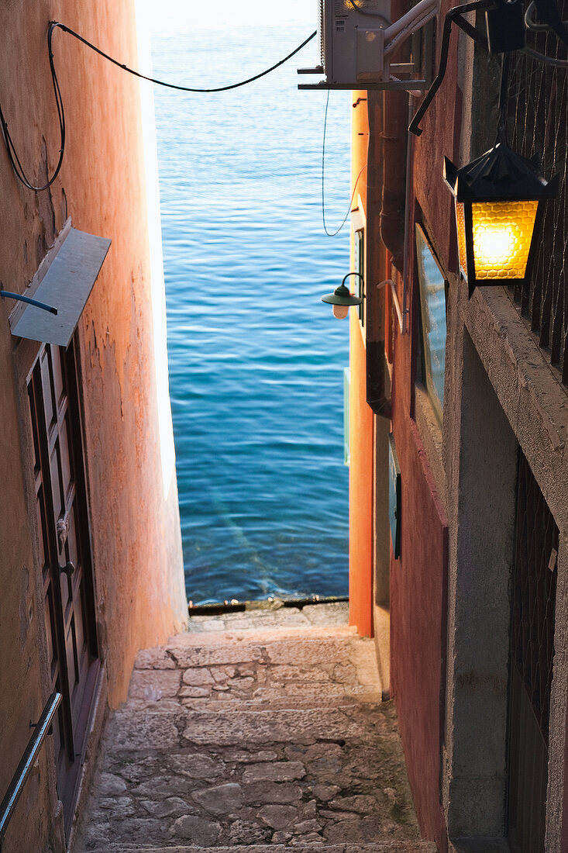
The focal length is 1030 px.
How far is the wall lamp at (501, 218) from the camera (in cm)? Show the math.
Edges: (500, 143), (500, 285)
Real span ≈ 35.4 cm
Span in pixels = 285 - 143 = 142 px
Distance from the camera = focal length · real span / span in pixels = 1030 · 35.4 / 142 = 256.8 cm
